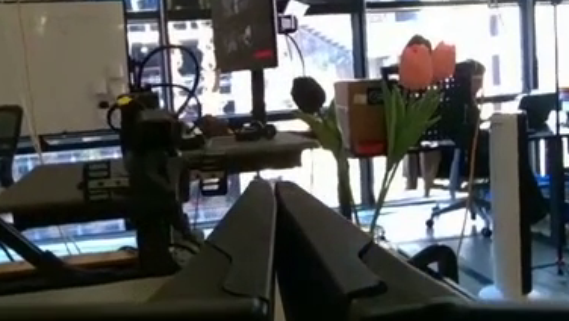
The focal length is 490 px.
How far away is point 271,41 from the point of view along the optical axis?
119.9cm

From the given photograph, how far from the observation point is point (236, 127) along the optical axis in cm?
138.1

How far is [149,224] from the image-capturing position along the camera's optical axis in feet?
2.465

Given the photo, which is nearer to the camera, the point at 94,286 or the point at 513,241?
the point at 94,286

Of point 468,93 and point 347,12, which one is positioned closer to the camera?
point 468,93

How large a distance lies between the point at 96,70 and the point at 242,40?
208.3 centimetres

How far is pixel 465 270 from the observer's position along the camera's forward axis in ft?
9.728

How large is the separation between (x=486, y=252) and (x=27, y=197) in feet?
9.190

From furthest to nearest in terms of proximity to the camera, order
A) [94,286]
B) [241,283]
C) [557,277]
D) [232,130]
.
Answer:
1. [557,277]
2. [232,130]
3. [94,286]
4. [241,283]

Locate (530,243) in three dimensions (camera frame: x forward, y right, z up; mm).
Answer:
(2593, 1200, -398)

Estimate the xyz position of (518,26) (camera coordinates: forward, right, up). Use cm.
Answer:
(403.6, 185.1, 107.4)

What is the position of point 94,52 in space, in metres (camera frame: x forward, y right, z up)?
(3.093, -1.253, 0.711)

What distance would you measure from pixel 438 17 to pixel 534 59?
2.817 feet

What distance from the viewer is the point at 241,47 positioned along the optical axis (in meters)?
1.382

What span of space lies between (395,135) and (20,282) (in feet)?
1.914

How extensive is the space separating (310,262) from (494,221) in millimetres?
2770

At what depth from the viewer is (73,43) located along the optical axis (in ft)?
10.005

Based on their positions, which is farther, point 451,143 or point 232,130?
point 451,143

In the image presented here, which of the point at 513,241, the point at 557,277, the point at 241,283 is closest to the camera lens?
the point at 241,283

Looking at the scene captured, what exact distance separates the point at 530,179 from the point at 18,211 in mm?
2369

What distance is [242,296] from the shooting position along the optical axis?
0.061 meters

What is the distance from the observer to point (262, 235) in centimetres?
7.8

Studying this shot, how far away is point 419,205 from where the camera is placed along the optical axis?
3976mm
